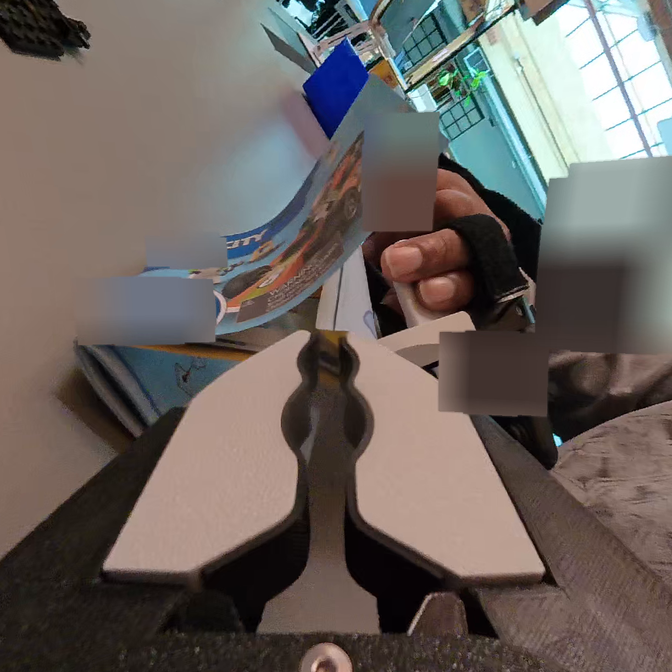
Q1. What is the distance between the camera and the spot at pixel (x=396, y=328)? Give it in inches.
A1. Roughly 9.6 inches.

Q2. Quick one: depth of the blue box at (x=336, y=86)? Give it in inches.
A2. 30.5 inches or so.

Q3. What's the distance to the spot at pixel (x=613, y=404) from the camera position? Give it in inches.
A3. I'd say 15.9 inches.

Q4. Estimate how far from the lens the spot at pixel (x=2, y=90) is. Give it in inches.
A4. 7.8 inches, roughly.

